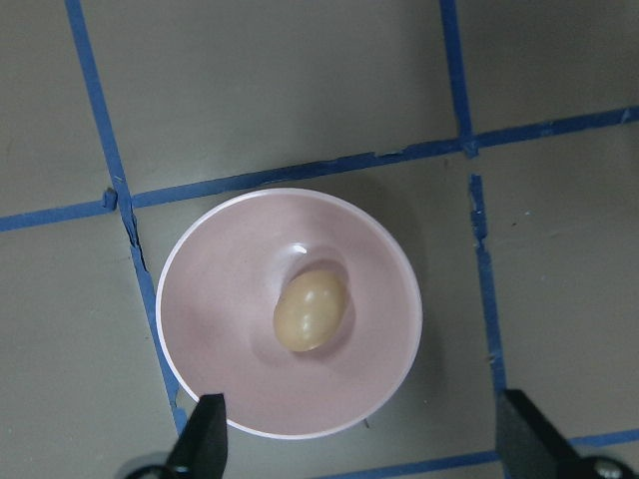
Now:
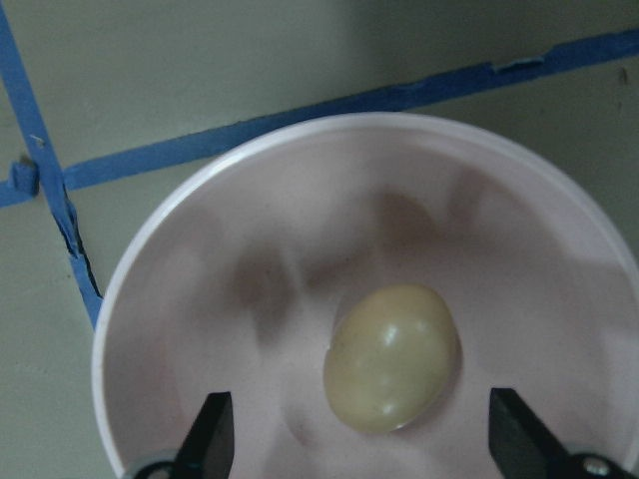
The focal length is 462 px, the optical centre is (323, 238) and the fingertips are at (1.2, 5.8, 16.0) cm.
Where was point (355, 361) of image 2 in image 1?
[289, 309]
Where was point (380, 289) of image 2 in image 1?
[305, 272]
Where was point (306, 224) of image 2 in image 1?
[268, 235]
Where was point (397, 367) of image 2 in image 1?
[312, 313]
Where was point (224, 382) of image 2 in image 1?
[218, 322]
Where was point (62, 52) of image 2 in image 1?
[136, 132]
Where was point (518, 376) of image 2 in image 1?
[376, 321]
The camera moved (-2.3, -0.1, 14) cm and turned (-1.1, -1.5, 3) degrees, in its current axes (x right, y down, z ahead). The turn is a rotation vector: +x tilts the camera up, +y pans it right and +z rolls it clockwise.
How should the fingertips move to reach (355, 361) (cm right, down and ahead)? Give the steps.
Same point in image 1: (289, 309)
Lens distortion: small
With the camera's turn undone = (289, 309) rotated by (1.1, 1.5, -3) degrees = (305, 301)
Shift in y = 301 - 361 = -60 px
Pixels from centre = 301 - 238 = 63 px
Depth = (focal length * move down - pixels from centre * move ahead) / shift = (462 * (-0.1) - 63 * 14) / (-60) = (-46.2 - 882) / (-60) = -928.2 / (-60) = 15.5 cm
Right of the camera = (x - centre x) * depth / focal length = (355 - 323) * 15.5 / 462 = 1.1 cm
Down from the camera = (y - centre y) * depth / focal length = (361 - 238) * 15.5 / 462 = 4.1 cm
From the fingertips = (right, down, depth) - fingertips = (1.1, 4.1, 15.5) - (1.2, 5.8, 16.0) = (-0.1, -1.7, -0.5) cm
Would the fingertips close on that exact spot? maybe
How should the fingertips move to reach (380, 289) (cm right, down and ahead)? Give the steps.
Same point in image 1: (305, 272)
Lens distortion: small
With the camera's turn undone = (305, 272) rotated by (1.1, 1.5, -3) degrees = (319, 264)
Shift in x = 319 - 380 = -61 px
Pixels from centre = 319 - 323 = -4 px
Depth = (focal length * move right - pixels from centre * move ahead) / shift = (462 * (-2.3) - (-4) * 14) / (-61) = (-1062.6 - (-56)) / (-61) = -1006.6 / (-61) = 16.5 cm
Right of the camera = (x - centre x) * depth / focal length = (380 - 323) * 16.5 / 462 = 2.0 cm
Down from the camera = (y - centre y) * depth / focal length = (289 - 238) * 16.5 / 462 = 1.8 cm
From the fingertips = (right, down, depth) - fingertips = (2.0, 1.8, 16.5) - (1.2, 5.8, 16.0) = (0.8, -4.0, 0.5) cm
Would the fingertips close on that exact spot? no
